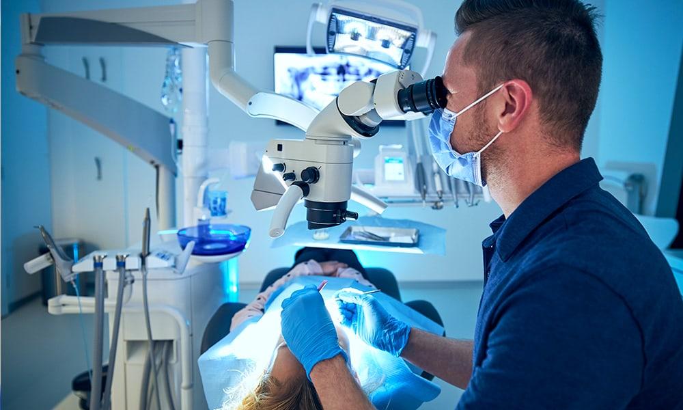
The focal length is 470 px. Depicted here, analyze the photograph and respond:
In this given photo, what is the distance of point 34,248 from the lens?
3.40 meters

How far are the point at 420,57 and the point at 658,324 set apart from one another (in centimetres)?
325

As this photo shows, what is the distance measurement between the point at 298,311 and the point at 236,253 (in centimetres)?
64

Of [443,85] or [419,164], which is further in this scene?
[419,164]

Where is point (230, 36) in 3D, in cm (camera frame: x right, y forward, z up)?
(-29, 122, 44)

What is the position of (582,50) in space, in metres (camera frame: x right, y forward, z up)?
(0.42, 0.82, 0.27)

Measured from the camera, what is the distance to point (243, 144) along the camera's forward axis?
1.61 meters

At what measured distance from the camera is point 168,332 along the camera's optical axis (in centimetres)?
158

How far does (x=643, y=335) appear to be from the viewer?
2.06ft

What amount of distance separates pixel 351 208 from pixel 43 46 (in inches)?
90.8

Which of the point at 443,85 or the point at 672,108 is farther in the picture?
the point at 672,108

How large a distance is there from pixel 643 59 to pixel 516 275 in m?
3.31

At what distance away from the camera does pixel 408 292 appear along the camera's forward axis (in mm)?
3869

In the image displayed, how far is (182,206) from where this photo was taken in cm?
371

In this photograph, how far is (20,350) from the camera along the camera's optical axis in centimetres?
277

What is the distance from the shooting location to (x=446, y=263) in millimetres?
3908

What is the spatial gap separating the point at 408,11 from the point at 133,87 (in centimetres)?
285

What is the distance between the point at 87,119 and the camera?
1.39 m

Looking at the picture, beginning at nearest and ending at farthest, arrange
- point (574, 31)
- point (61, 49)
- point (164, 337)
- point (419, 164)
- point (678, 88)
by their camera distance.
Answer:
point (574, 31)
point (164, 337)
point (419, 164)
point (678, 88)
point (61, 49)

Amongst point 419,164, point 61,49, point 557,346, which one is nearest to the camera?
point 557,346

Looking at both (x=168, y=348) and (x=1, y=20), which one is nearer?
(x=168, y=348)

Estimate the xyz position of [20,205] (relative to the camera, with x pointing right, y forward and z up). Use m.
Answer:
(-2.24, 3.27, 0.00)

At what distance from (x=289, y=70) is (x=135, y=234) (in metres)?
1.77
